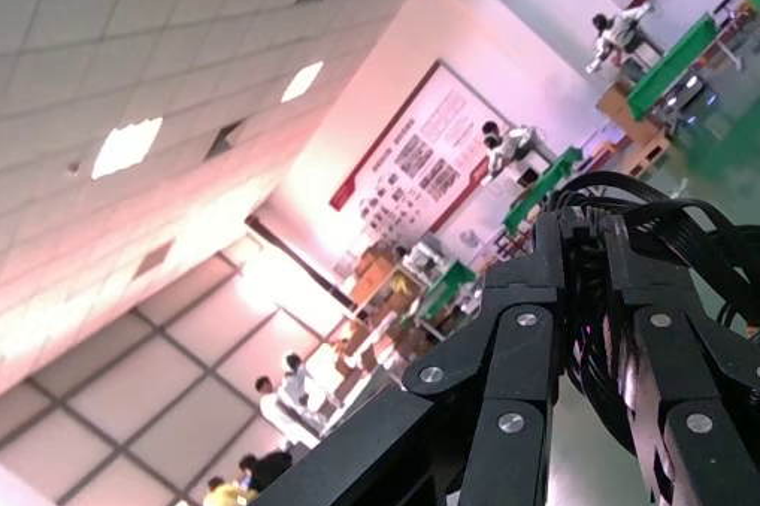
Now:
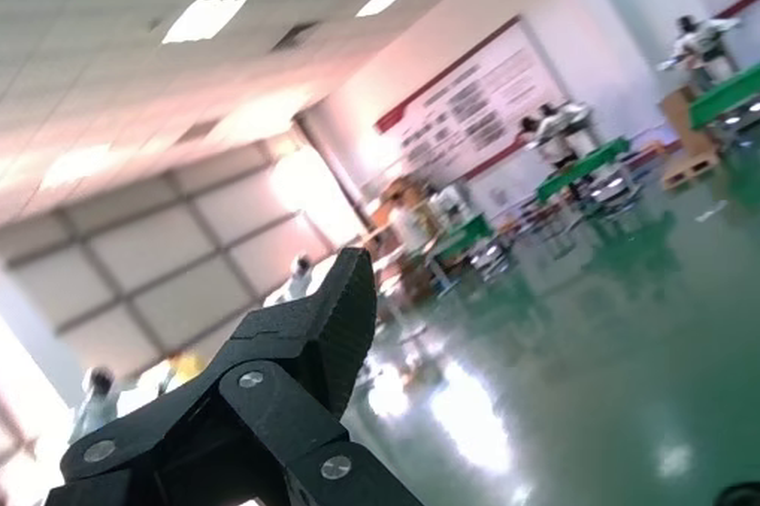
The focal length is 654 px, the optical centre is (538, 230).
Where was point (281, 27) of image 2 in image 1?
[208, 133]
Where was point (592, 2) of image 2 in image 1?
[505, 27]
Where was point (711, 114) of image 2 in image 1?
[650, 101]
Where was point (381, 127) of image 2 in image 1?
[336, 205]
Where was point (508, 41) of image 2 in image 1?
[436, 86]
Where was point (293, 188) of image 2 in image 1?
[265, 289]
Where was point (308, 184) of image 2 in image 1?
[279, 281]
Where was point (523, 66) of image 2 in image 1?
[457, 107]
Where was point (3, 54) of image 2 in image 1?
out of view
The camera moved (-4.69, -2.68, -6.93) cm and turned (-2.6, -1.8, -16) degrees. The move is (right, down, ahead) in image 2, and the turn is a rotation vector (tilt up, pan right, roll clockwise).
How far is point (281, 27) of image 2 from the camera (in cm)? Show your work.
In image 1: (208, 133)
Lens distortion: small
With the camera's turn undone = (208, 133) rotated by (2.6, 1.8, 16) degrees = (273, 20)
Shift in x = 273 − 281 = -8 px, too small to triangulate
Depth by eye ≈ 498.8 cm
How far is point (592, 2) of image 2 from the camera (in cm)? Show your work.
In image 1: (505, 27)
Lens distortion: small
With the camera's turn undone = (505, 27) rotated by (2.6, 1.8, 16) degrees = (587, -4)
Shift in y = -4 − 2 = -6 px, too small to triangulate
Depth by eye ≈ 596.7 cm
